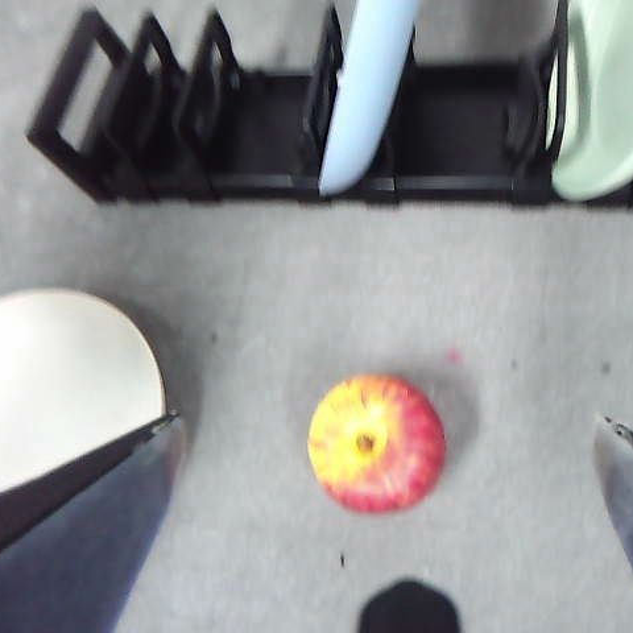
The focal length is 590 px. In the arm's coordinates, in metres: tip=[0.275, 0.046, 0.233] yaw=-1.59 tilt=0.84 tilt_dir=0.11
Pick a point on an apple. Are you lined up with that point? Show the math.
Apple: at (375, 442)
Going straight down, the gripper lands at: (455, 537)
Gap right in the picture ~ -0.036 m
Gap up in the picture ~ 0.038 m
Picture right, in the arm's axes = (cos(yaw), sin(yaw)) = (cos(-1.59), sin(-1.59)) = (-0.019, -1.000)
Picture up, in the arm's axes = (-sin(yaw), cos(yaw)) = (1.000, -0.019)
Move = gap right * picture right + gap up * picture up = -0.036 * (-0.019, -1.000) + 0.038 * (1.000, -0.019) = (0.039, 0.035) m
Goal = tip + move = (0.275, 0.046) + (0.039, 0.035) = (0.314, 0.081) m
Length of the move = sqrt(0.039**2 + 0.035**2) = 0.052 m
Lined up (within 0.02 m)? 0.052 >= 0.02, so no
